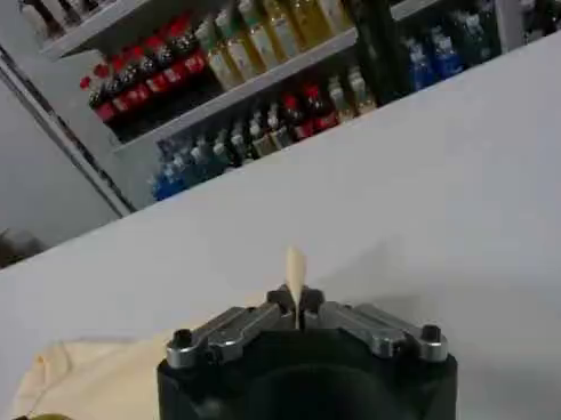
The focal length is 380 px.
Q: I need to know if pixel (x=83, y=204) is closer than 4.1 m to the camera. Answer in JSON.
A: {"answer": true}
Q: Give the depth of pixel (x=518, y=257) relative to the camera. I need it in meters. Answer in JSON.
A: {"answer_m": 0.206}
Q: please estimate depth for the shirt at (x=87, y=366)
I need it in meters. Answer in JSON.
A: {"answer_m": 0.310}
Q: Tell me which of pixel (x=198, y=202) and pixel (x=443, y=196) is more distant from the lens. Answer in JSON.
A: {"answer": "pixel (x=198, y=202)"}
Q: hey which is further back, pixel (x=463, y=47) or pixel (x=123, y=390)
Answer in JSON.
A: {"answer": "pixel (x=463, y=47)"}
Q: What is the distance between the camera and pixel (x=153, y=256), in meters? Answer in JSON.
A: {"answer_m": 0.413}
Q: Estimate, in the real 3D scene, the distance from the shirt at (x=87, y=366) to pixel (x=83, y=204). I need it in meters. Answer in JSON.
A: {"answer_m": 2.146}
